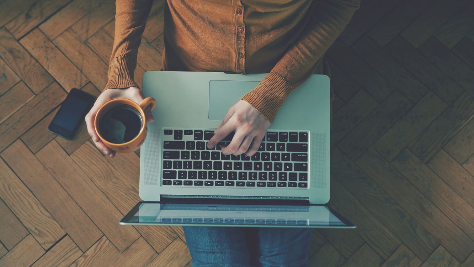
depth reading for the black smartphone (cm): 101.4
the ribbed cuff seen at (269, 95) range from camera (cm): 69.6
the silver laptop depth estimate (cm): 71.2
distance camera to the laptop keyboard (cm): 71.3
